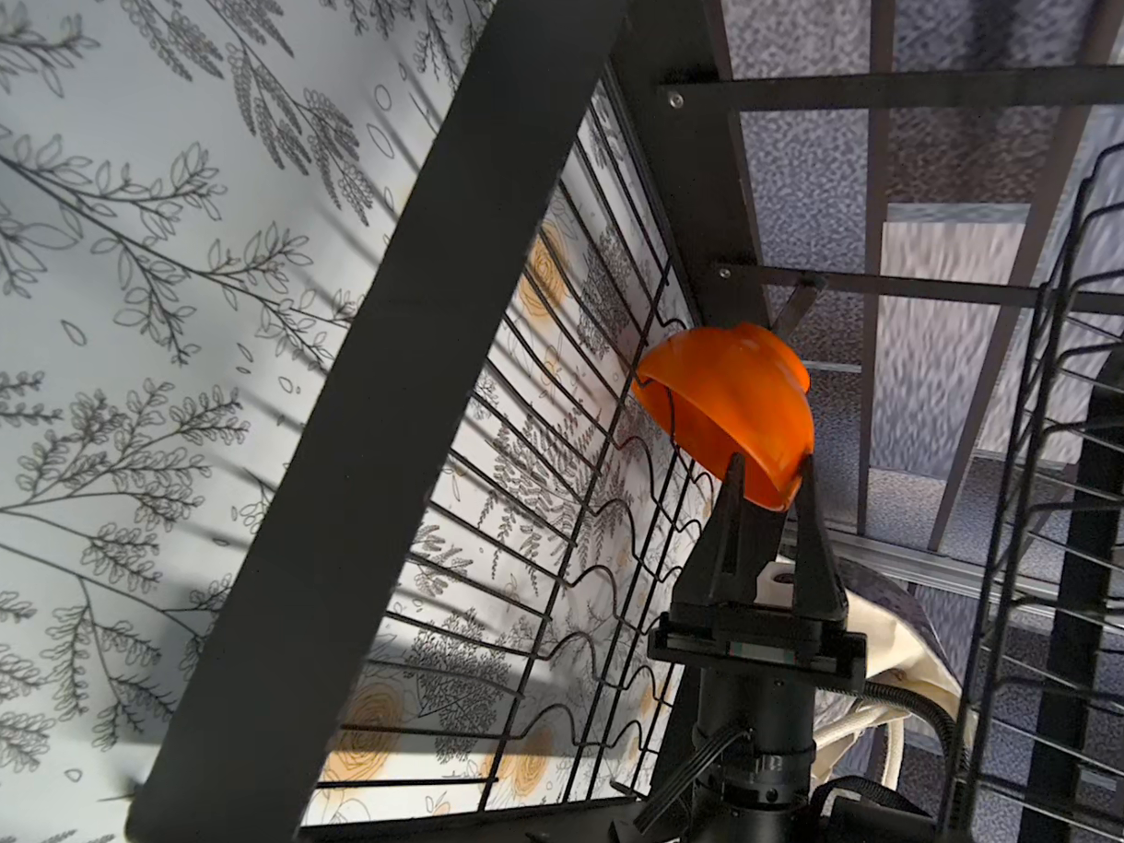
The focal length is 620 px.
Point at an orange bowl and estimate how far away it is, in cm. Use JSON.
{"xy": [722, 384], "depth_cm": 29.0}
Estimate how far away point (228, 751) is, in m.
0.137
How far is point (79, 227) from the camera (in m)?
0.130
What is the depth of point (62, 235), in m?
0.128
